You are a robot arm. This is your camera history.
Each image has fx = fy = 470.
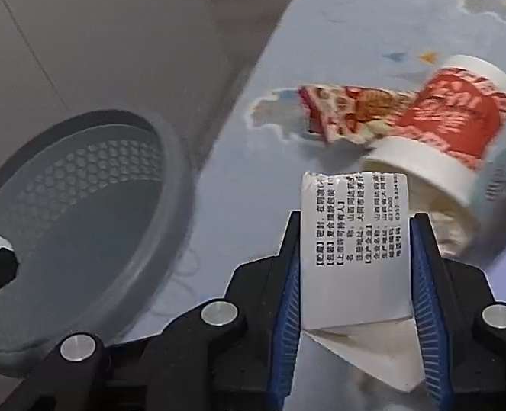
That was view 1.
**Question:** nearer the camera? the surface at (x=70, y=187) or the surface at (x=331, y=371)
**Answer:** The surface at (x=331, y=371) is nearer.

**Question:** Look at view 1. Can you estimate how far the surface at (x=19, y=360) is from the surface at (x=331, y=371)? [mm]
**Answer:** I get 205 millimeters.

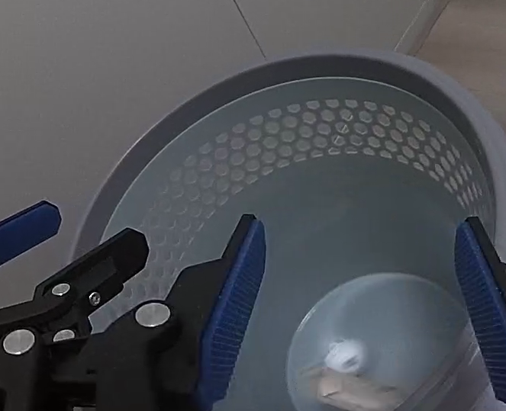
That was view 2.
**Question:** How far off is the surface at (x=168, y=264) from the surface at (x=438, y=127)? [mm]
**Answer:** Best guess: 218 millimeters.

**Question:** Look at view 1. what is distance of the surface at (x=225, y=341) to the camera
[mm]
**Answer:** About 78 millimeters from the camera.

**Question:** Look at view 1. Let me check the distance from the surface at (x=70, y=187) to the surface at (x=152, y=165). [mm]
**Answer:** Looks like 112 millimeters.

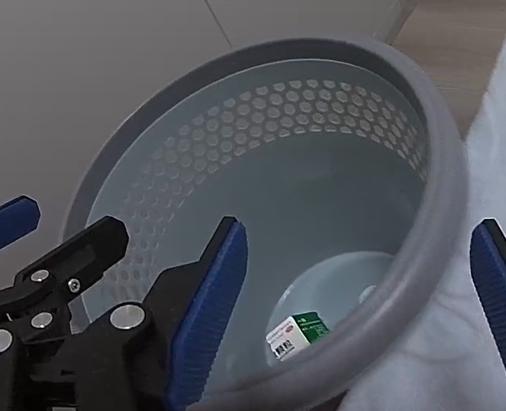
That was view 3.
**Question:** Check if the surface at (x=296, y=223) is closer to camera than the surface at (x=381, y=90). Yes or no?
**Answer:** No

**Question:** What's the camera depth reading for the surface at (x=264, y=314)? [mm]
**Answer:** Depth: 494 millimeters.

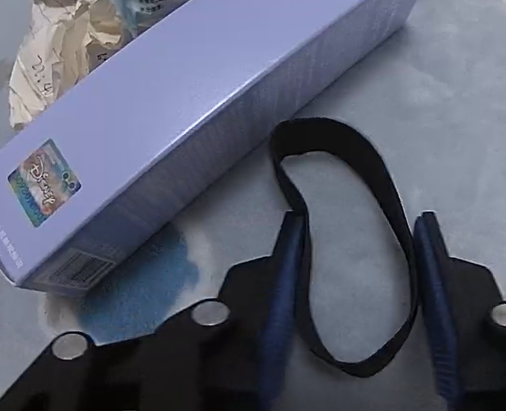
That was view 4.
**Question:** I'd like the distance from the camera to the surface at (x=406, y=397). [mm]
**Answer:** Its depth is about 109 millimeters.

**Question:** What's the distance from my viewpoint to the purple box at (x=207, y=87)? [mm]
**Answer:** About 108 millimeters.

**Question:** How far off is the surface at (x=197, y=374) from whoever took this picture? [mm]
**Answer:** Somewhere near 73 millimeters.

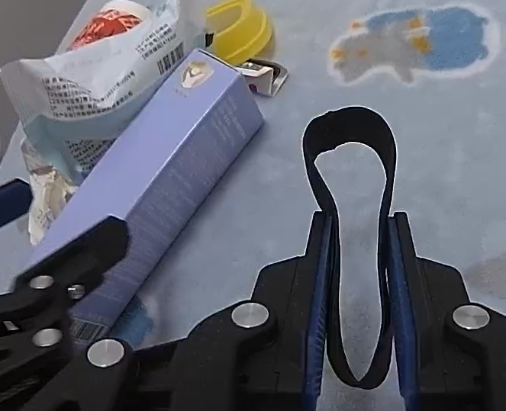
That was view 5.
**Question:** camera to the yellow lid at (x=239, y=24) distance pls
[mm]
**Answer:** It's 247 millimeters away.

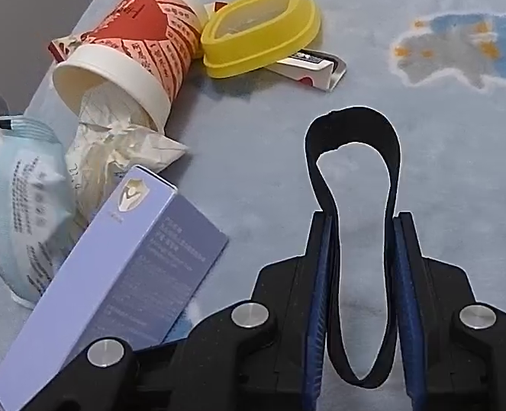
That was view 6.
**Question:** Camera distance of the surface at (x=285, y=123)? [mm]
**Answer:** Estimated at 229 millimeters.

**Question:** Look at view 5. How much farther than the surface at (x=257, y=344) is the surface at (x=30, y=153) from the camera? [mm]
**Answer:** It's 171 millimeters farther away.

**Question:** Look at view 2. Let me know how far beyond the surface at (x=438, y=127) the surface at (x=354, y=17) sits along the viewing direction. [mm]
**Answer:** It's 502 millimeters farther away.

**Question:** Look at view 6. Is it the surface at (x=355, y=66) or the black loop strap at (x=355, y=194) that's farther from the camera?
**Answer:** That's the surface at (x=355, y=66).

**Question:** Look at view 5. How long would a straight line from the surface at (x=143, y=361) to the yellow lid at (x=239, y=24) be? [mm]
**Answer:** Around 209 millimeters.

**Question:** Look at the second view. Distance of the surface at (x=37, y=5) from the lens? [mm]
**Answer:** Around 390 millimeters.

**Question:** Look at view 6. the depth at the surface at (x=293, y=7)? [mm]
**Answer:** That's 230 millimeters.

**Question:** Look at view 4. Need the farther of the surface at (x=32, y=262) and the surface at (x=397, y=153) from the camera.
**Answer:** I think the surface at (x=397, y=153).

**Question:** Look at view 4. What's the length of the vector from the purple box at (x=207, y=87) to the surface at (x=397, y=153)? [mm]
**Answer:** Somewhere around 64 millimeters.

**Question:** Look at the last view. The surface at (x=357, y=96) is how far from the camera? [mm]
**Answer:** Looks like 217 millimeters.

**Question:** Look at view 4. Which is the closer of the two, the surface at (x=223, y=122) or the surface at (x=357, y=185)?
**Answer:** the surface at (x=223, y=122)

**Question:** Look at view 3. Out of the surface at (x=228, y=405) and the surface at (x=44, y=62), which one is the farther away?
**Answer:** It's the surface at (x=44, y=62).

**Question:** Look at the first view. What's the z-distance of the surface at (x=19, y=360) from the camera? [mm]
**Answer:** About 281 millimeters from the camera.

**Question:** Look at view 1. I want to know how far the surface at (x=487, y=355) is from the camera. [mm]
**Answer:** It's 68 millimeters away.

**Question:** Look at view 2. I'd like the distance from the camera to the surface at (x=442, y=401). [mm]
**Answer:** It's roughly 145 millimeters from the lens.

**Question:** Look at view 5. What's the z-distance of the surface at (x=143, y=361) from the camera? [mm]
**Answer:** Approximately 81 millimeters.

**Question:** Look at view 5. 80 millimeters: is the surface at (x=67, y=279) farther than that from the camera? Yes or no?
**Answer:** Yes

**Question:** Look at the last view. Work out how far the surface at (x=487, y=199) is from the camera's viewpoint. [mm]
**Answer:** Approximately 163 millimeters.

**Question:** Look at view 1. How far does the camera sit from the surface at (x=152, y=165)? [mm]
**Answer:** About 459 millimeters.

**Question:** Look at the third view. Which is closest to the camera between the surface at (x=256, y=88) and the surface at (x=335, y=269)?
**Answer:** Pretty sure it's the surface at (x=256, y=88).

